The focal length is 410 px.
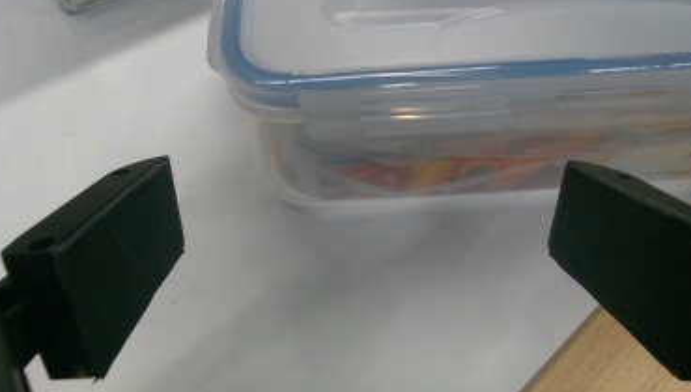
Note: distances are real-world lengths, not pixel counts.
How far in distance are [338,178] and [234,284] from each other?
0.05m

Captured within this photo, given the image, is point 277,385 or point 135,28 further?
point 135,28

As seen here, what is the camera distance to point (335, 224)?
15.0cm

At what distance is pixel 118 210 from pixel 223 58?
0.154ft

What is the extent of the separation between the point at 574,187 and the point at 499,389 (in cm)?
7.0

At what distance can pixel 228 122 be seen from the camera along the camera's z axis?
174 mm

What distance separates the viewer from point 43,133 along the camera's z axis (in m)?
0.17

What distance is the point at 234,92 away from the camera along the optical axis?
0.10m

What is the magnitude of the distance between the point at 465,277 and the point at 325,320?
50 mm

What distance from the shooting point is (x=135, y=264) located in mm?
77

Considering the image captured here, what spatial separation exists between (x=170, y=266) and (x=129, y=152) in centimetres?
9.7

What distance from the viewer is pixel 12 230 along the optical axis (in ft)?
0.48

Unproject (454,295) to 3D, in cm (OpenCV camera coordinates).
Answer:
(3.7, 3.4, 13.8)

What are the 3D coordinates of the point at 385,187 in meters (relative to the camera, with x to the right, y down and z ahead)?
(0.014, -0.003, 0.146)

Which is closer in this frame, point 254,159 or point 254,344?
point 254,344

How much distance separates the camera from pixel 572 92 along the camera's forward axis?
0.329 ft

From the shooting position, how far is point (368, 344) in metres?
0.13

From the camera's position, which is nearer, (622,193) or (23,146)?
(622,193)

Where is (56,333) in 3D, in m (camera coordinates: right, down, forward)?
(-0.045, 0.022, 0.063)

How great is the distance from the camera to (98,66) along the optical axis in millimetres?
189

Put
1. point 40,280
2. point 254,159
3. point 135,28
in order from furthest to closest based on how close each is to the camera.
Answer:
1. point 135,28
2. point 254,159
3. point 40,280

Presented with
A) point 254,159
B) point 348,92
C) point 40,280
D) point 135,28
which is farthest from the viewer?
point 135,28

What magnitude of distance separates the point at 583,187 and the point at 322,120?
6.1 centimetres
